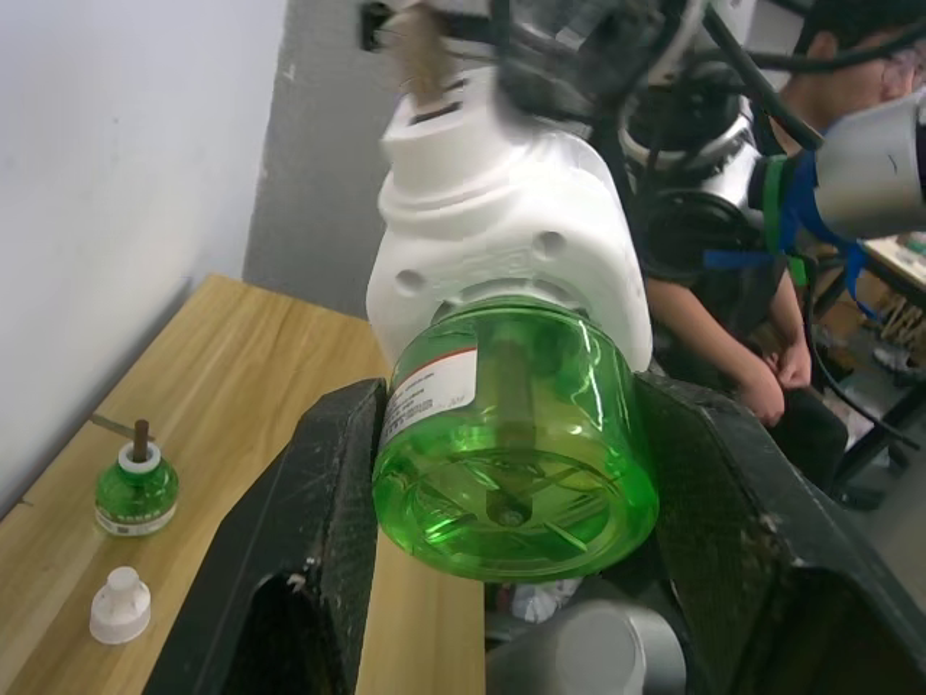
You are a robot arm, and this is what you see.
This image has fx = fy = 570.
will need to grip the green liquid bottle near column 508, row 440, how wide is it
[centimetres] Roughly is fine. Looks like 4 centimetres.
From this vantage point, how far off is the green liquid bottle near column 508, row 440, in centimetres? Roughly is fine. It's about 8 centimetres away.
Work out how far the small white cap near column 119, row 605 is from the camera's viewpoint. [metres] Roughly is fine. 0.30 metres.
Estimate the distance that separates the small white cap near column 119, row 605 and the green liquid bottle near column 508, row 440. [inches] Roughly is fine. That's roughly 13 inches.
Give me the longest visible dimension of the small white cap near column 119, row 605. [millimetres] Best guess, 40 millimetres.
